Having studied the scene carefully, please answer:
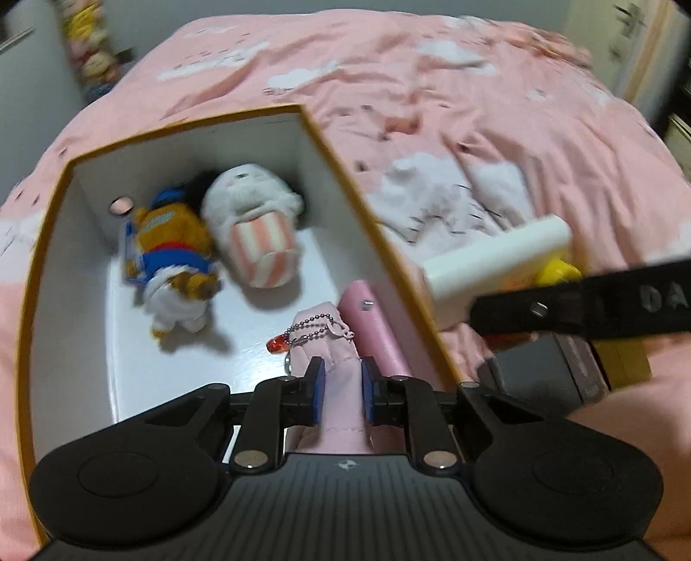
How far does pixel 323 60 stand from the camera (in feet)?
1.482

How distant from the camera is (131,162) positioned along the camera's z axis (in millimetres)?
215

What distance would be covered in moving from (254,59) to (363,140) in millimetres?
336

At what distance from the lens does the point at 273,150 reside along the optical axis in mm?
266

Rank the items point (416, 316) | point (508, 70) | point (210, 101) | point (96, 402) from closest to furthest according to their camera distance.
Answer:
1. point (416, 316)
2. point (96, 402)
3. point (210, 101)
4. point (508, 70)

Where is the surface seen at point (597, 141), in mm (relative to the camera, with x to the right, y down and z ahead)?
(293, -170, 259)

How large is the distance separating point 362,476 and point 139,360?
241 mm

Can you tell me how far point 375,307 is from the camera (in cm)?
18.4

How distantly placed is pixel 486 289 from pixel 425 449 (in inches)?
8.27

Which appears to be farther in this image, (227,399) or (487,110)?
(487,110)

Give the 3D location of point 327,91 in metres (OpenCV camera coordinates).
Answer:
(-0.025, -0.282, 0.400)

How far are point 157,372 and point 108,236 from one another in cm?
15.4

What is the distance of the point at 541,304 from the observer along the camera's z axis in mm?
99

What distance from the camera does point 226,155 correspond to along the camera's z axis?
0.825 feet

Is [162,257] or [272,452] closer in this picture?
[272,452]

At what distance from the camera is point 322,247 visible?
0.284m

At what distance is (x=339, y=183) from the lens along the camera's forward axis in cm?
20.1

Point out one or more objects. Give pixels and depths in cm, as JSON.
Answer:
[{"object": "brown plush bear", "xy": [173, 254], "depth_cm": 22.1}, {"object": "pink case", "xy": [380, 333], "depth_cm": 17.6}, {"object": "pink pouch", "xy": [333, 344], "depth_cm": 15.1}, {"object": "white striped plush", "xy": [259, 232], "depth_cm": 23.1}, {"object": "orange box", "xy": [371, 225], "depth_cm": 17.2}]
